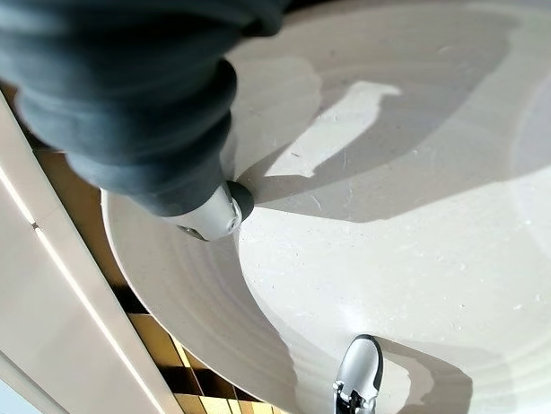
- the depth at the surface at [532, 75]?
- 2.8 inches.
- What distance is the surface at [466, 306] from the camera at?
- 4.7 inches.
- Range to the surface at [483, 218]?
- 4.0 inches.
